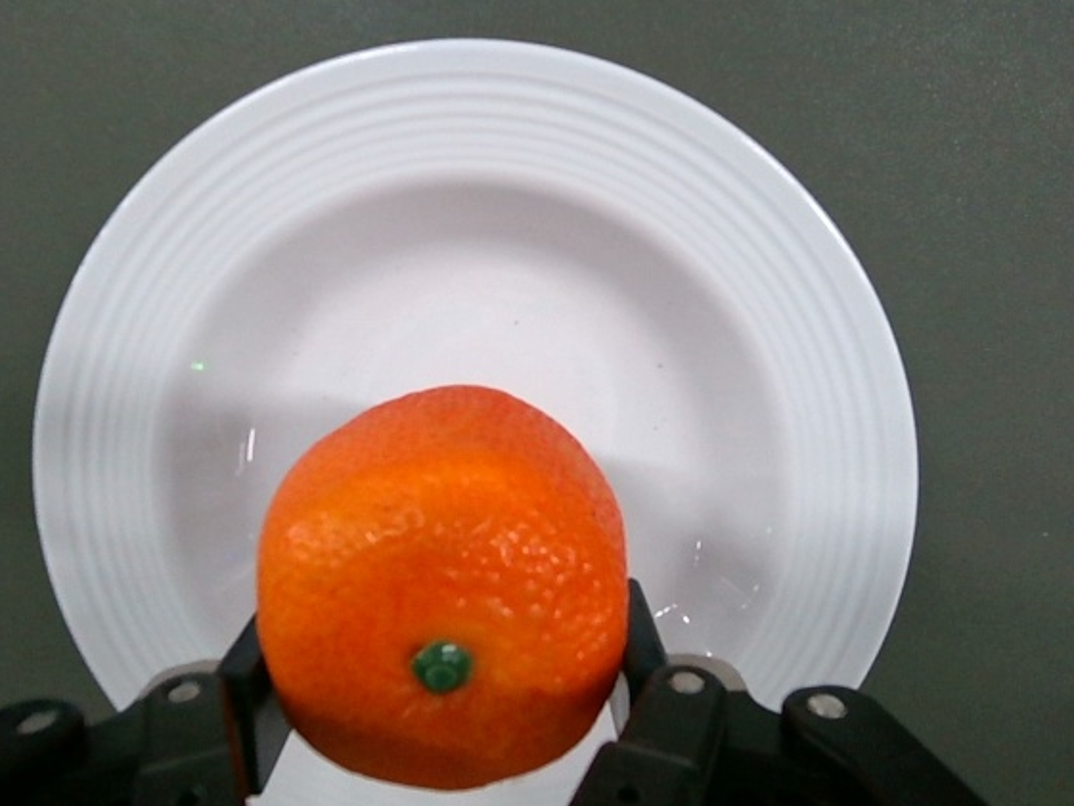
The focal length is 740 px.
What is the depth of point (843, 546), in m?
0.182
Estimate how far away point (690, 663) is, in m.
0.121
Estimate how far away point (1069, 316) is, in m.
0.203
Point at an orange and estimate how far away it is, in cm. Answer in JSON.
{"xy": [443, 588], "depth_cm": 10.9}
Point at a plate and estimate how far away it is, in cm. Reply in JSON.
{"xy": [462, 186], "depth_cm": 18.4}
